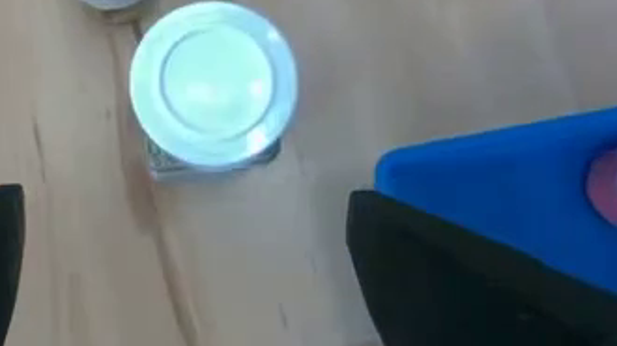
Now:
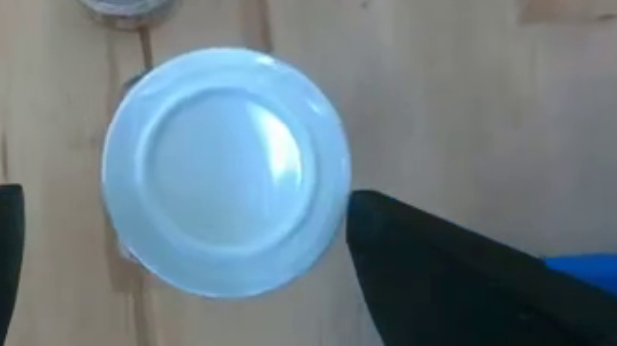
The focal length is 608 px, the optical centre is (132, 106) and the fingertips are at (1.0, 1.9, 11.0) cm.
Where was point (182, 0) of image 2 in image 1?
out of view
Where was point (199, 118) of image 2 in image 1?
[190, 50]
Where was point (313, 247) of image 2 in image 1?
[280, 125]
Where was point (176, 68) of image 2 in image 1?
[163, 18]
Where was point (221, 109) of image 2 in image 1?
[201, 41]
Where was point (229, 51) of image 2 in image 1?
[197, 2]
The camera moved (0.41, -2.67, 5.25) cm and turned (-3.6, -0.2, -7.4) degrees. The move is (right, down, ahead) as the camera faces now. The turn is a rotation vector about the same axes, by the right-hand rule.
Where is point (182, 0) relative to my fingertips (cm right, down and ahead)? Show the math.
In image 1: out of view, so can't triangulate
Estimated depth ≈ 22.0 cm
Right of the camera = (x - centre x) · depth / focal length = (182 - 132) · 22.0 / 608 = 1.8 cm
Down from the camera = (y - centre y) · depth / focal length = (0 - 106) · 22.0 / 608 = -3.8 cm
Offset = (right, down, depth) - fingertips = (1.8, -3.8, 22.0) - (1.0, 1.9, 11.0) = (0.8, -5.7, 11.0) cm
Between the fingers? no
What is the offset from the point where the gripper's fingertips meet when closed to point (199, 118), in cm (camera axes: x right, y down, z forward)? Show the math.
In image 1: (190, 50)
Lens distortion: small
Without the rotation = (190, 50) rotated by (3.6, 0.2, 7.4) degrees = (202, 19)
Parallax in y = 19 - 118 = -99 px
Pixels from centre = 19 - 106 = -87 px
Depth = (focal length · move down - pixels from centre · move ahead) / parallax = (608 · (-2.67) - (-87) · 5.25) / (-99) = (-1623.36 - (-456.75)) / (-99) = -1166.61 / (-99) = 11.8 cm
Right of the camera = (x - centre x) · depth / focal length = (199 - 132) · 11.8 / 608 = 1.3 cm
Down from the camera = (y - centre y) · depth / focal length = (118 - 106) · 11.8 / 608 = 0.2 cm
Offset = (right, down, depth) - fingertips = (1.3, 0.2, 11.8) - (1.0, 1.9, 11.0) = (0.3, -1.7, 0.8) cm
Between the fingers? maybe
